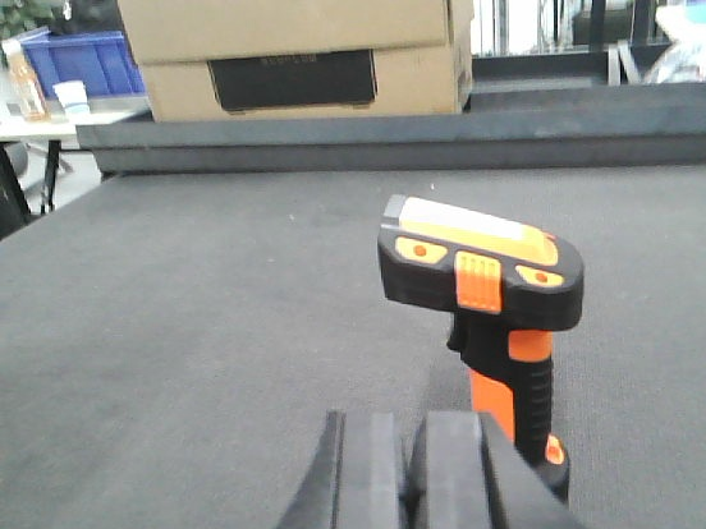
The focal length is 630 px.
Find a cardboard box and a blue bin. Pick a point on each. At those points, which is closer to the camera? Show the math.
Cardboard box: at (402, 79), depth ≈ 89.7 cm
Blue bin: at (95, 58), depth ≈ 164.8 cm
Compare the depths: 89.7 < 164.8
Closer to the camera: cardboard box
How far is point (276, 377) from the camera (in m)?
0.511
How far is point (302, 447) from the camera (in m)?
0.437
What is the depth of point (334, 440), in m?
0.106
